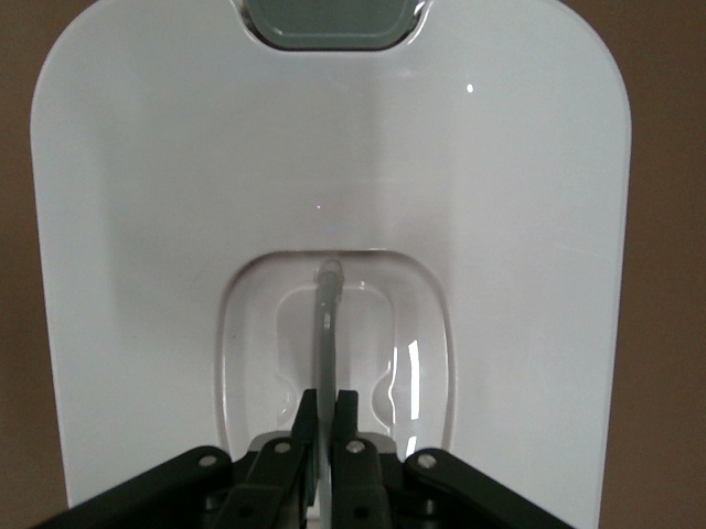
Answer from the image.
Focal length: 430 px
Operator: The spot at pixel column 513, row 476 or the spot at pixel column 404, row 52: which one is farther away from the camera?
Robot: That's the spot at pixel column 513, row 476.
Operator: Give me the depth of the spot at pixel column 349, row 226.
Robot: The camera is 17 centimetres from the spot at pixel column 349, row 226.
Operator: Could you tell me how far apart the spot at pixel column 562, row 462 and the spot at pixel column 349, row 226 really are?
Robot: It's about 14 centimetres.
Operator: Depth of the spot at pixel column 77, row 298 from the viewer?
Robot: I'd estimate 17 centimetres.
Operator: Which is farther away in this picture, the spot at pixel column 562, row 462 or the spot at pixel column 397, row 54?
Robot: The spot at pixel column 562, row 462 is further away.
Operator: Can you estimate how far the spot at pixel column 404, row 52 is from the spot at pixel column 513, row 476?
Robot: 19 centimetres
